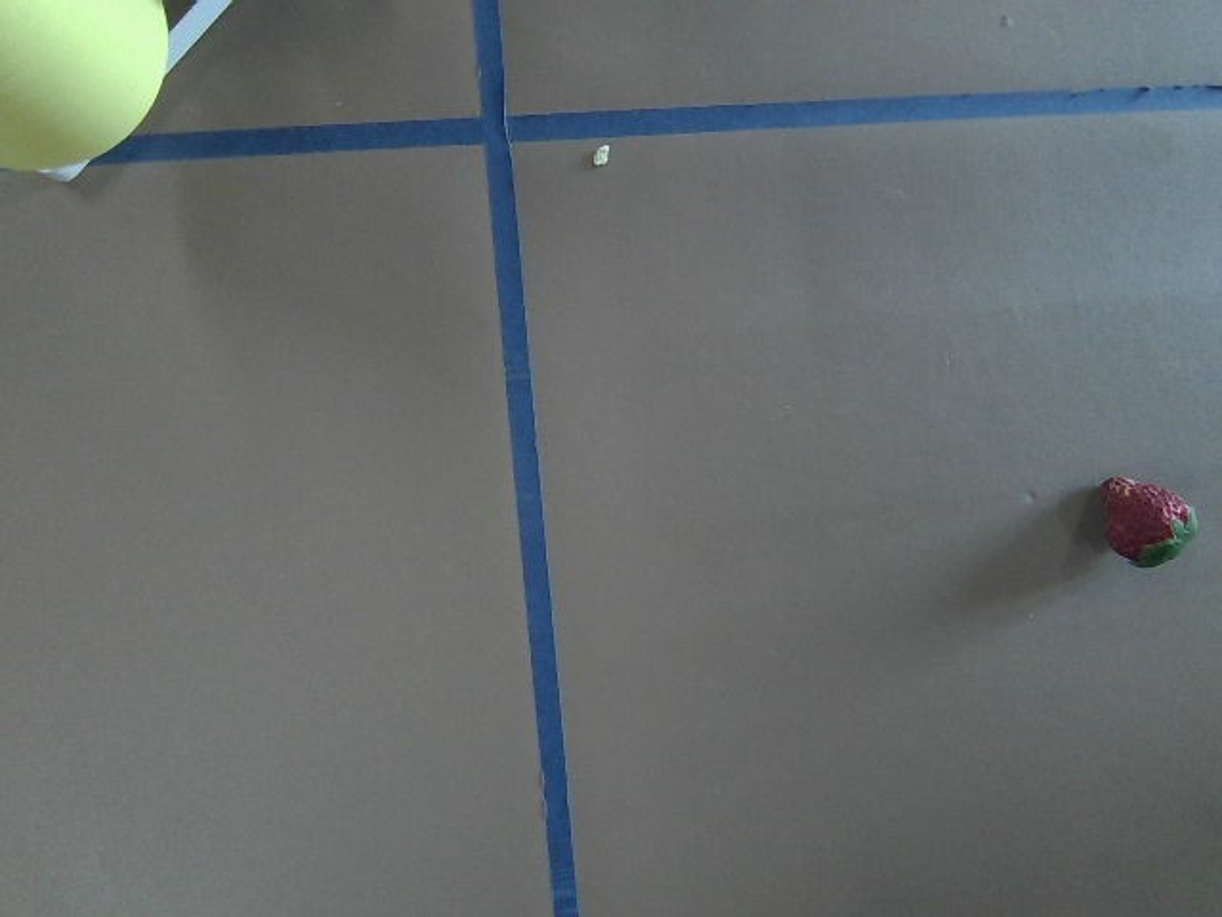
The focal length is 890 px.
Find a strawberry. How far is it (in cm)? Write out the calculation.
Pixel: (1152, 524)
Endpoints: (1149, 484), (1149, 566)
Size in the image = 566 - 484 = 82 px
Actual size ≈ 3.2 cm
Depth = focal length · actual size / size in the image = 890 · 3.2 / 82 = 34.7 cm
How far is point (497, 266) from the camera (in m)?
0.338
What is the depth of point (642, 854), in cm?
36.1
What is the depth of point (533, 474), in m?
0.345
